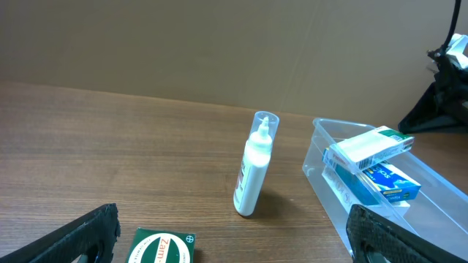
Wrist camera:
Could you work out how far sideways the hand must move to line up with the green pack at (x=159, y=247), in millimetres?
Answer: 71 millimetres left.
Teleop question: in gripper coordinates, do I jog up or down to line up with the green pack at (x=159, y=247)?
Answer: Down.
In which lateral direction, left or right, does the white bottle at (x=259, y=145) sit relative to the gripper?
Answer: Right.
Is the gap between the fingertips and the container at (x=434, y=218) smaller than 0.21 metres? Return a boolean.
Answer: False
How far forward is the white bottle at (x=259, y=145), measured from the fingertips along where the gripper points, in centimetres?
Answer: 17.0 centimetres.
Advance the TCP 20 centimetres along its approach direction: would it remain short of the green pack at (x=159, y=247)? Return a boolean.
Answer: False
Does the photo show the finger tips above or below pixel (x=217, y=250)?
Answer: Above.
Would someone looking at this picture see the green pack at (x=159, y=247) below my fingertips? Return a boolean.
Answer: True.
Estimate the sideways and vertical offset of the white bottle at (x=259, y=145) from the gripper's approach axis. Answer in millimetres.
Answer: 29 millimetres right / 62 millimetres down.
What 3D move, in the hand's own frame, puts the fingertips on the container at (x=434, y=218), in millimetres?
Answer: 265 millimetres right / 166 millimetres down / 158 millimetres forward.
